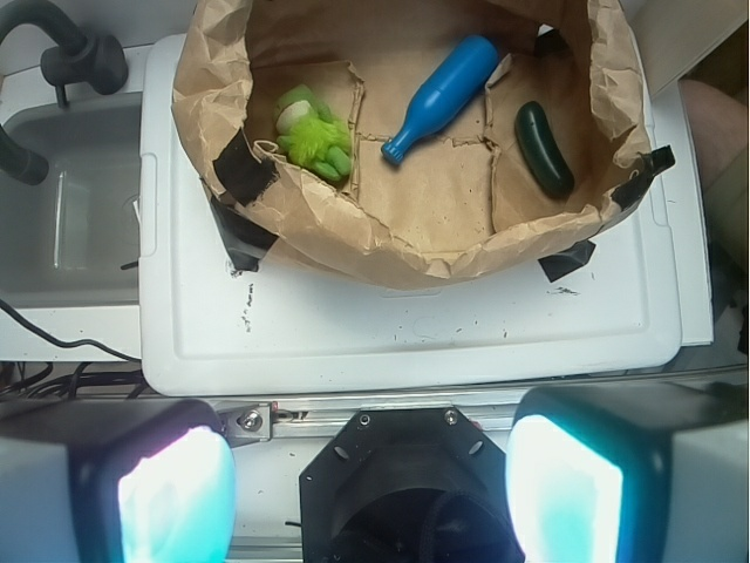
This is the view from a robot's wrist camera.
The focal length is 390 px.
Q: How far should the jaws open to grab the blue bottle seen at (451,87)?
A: 3.3cm
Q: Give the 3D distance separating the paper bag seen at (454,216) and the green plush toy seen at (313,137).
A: 11.7cm
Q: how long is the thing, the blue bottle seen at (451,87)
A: 11.2cm
